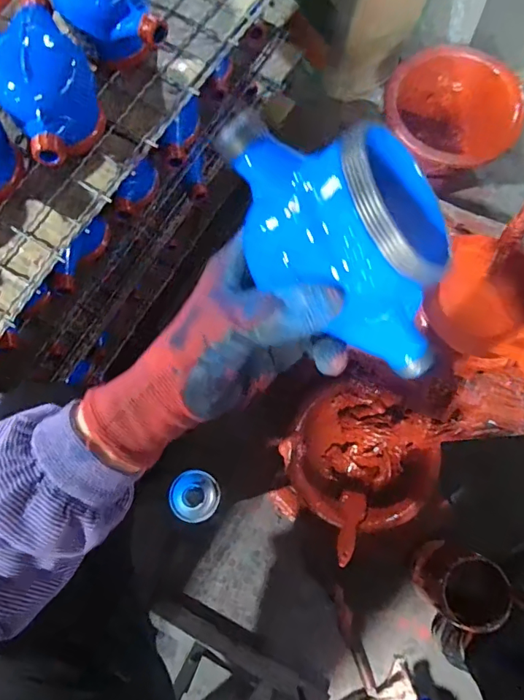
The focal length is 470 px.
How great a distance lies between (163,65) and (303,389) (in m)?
0.497

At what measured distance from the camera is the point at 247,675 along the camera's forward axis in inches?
27.56

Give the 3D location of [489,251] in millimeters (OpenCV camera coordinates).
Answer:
(259, -112, 531)

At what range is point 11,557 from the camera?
0.265 meters

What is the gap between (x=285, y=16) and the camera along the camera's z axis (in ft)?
2.039

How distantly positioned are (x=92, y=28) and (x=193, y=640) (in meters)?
0.755

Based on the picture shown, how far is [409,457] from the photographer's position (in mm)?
716

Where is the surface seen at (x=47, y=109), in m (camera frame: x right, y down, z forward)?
(-0.181, -0.202, 0.392)

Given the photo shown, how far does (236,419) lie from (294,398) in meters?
0.103

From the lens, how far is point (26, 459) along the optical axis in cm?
25.4

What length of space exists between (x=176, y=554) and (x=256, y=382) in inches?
22.34

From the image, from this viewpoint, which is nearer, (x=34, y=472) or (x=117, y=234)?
(x=34, y=472)

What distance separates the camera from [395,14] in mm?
776

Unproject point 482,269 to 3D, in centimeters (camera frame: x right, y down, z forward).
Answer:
(25.1, -9.1, 53.0)

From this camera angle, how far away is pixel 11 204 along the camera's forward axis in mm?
435

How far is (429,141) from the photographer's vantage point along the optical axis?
37.19 inches

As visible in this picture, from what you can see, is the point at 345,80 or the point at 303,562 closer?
the point at 303,562

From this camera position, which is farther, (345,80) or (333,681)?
(345,80)

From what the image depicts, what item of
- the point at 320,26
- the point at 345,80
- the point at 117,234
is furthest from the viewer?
the point at 345,80

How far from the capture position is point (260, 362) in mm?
262

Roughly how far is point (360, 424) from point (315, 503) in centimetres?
13.9

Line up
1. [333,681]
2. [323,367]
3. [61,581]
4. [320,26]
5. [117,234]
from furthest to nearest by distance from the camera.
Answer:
[320,26]
[333,681]
[117,234]
[61,581]
[323,367]

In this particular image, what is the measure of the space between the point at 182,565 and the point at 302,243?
25.98 inches
